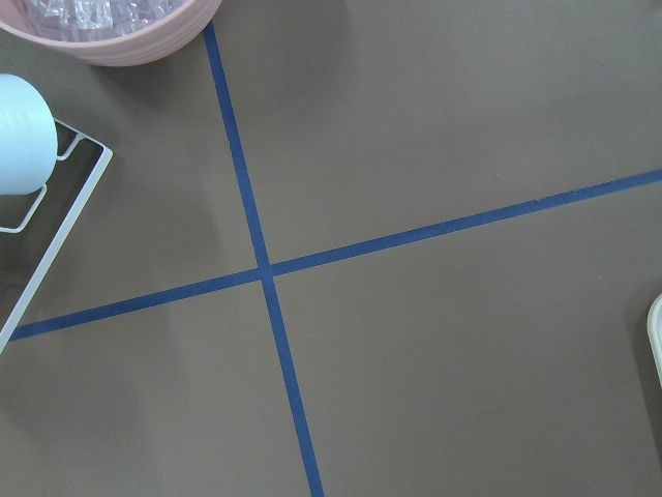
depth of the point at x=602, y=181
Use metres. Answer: Close to 0.407 m.
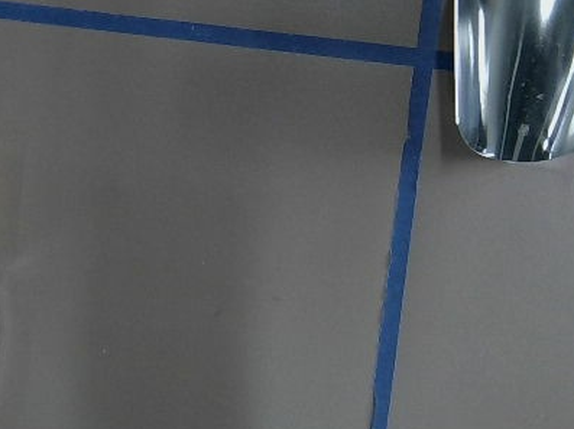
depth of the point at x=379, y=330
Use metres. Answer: Close to 0.364 m.
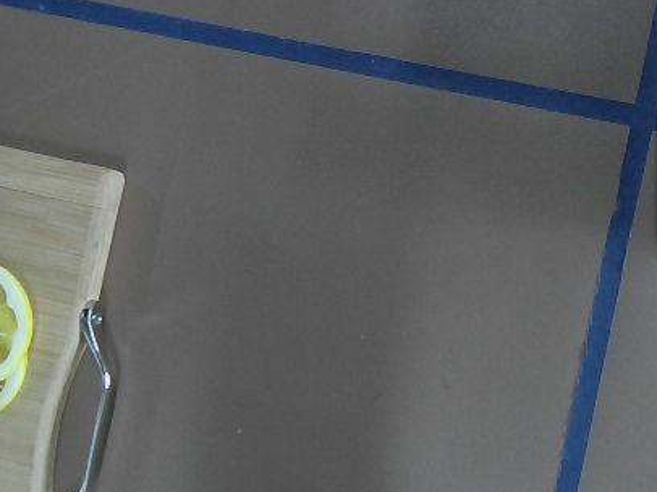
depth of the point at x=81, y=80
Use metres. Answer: Close to 0.366 m.
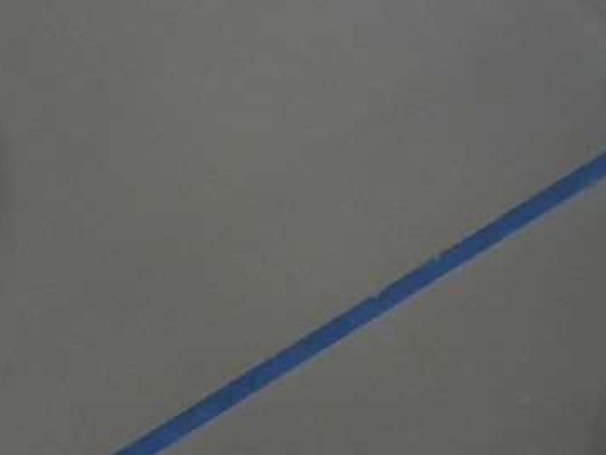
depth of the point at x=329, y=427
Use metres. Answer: Close to 0.362 m.
